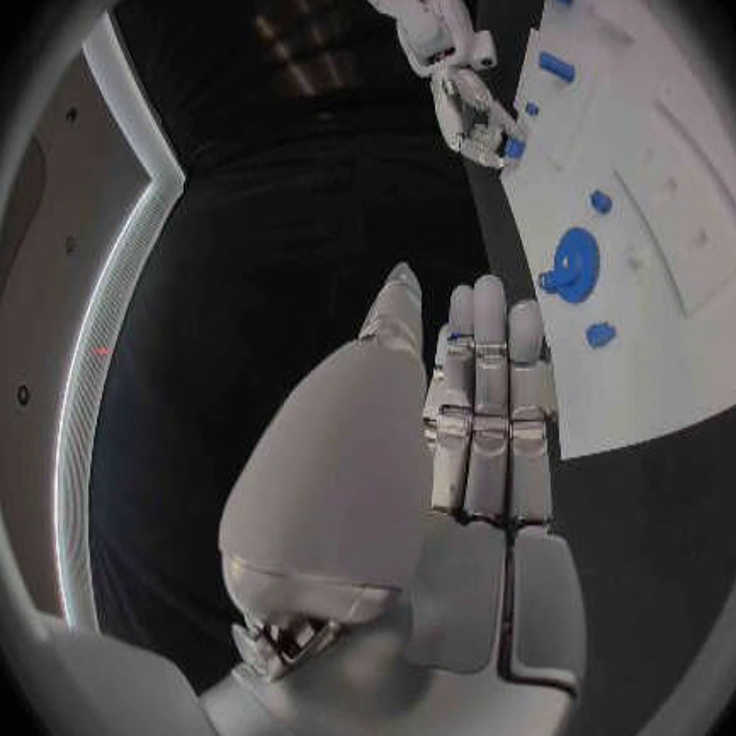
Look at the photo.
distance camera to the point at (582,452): 16 centimetres.
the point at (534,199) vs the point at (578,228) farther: The point at (534,199).
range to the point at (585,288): 15 centimetres.
